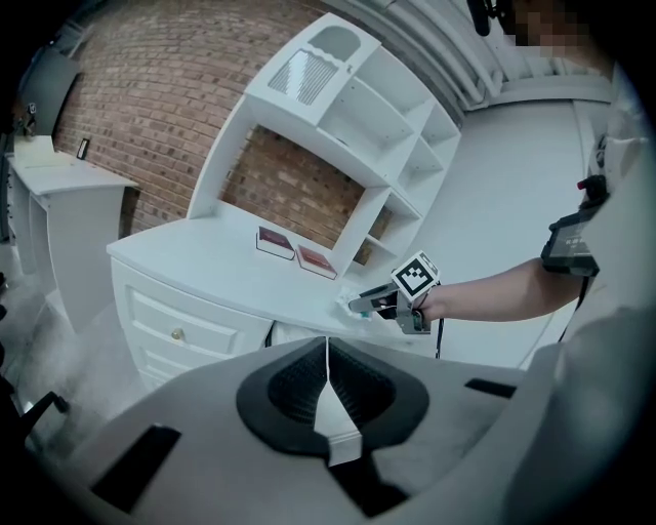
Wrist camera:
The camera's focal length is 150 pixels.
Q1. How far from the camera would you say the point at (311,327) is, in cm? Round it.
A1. 34cm

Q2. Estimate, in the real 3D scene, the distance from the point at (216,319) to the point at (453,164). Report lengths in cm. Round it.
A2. 176cm

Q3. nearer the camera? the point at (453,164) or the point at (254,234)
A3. the point at (254,234)

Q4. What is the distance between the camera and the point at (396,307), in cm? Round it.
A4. 30cm

